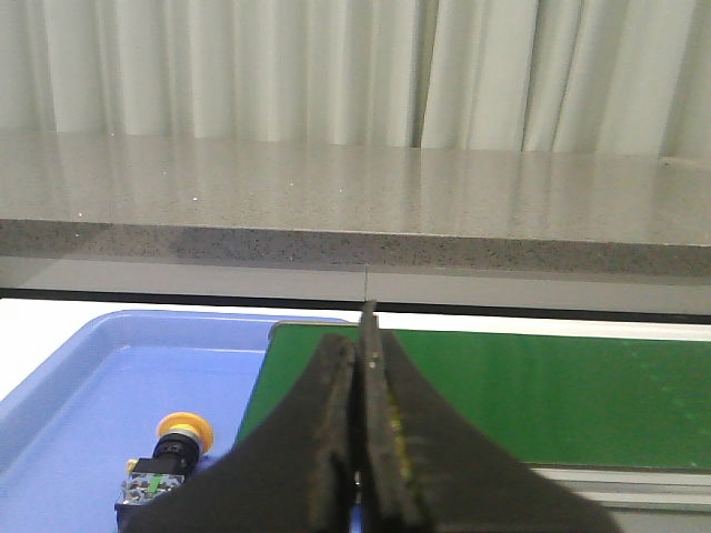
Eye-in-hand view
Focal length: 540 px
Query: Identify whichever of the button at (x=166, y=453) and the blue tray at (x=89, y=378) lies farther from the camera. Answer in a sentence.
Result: In this photo, of the button at (x=166, y=453) and the blue tray at (x=89, y=378), the more distant one is the blue tray.
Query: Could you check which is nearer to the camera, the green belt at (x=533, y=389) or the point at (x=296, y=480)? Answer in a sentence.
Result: In the comparison between the green belt at (x=533, y=389) and the point at (x=296, y=480), the closer to the camera is the point at (x=296, y=480).
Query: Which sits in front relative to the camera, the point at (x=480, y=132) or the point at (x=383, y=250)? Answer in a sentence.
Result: The point at (x=480, y=132) and the point at (x=383, y=250) differ in depth, and the closer of them is the point at (x=383, y=250).
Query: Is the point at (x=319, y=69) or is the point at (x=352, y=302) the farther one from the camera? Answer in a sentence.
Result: Given the point at (x=319, y=69) and the point at (x=352, y=302), the farther one from the lens is the point at (x=319, y=69).
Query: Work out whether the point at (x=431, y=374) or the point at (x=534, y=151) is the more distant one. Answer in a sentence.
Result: Between the point at (x=431, y=374) and the point at (x=534, y=151), the greater distance from the camera belongs to the point at (x=534, y=151).
